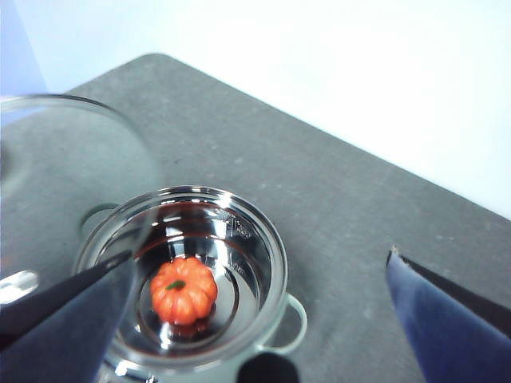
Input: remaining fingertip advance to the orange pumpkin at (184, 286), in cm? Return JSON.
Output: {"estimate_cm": 23.8}
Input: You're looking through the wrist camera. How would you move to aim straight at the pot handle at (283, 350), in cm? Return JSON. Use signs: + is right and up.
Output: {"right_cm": 2.2, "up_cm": -21.6}
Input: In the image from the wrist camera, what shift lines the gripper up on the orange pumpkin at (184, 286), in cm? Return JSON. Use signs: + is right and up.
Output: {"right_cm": -9.1, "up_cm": -18.6}
